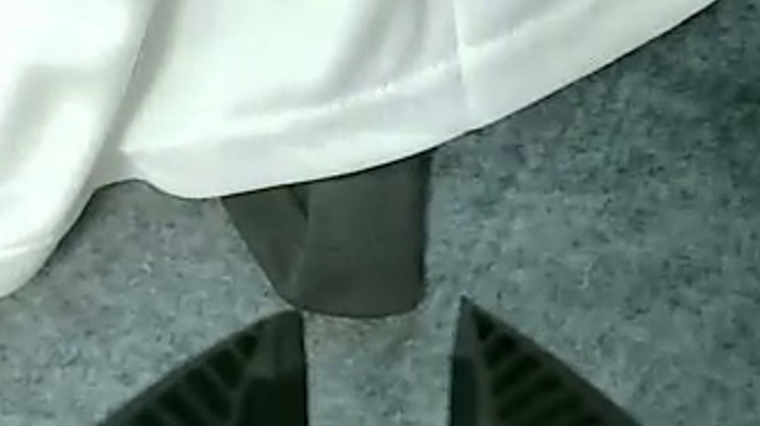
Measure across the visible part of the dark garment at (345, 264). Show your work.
Actual size ≈ 3.3 cm
Opposite edges: (327, 181), (357, 316)
Size in the image = √((357 − 327)² + (316 − 181)²) = 138 px
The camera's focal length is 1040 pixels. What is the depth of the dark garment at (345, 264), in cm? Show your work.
Distance from the camera = focal length × actual size ÷ size in the image = 1040 × 3.3 ÷ 138 = 24.9 cm
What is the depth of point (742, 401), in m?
0.249
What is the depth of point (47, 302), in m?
0.261
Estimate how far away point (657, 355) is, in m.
0.249
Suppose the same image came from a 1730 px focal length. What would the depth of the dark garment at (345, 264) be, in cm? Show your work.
Distance from the camera = focal length × actual size ÷ size in the image = 1730 × 3.3 ÷ 138 = 41.4 cm
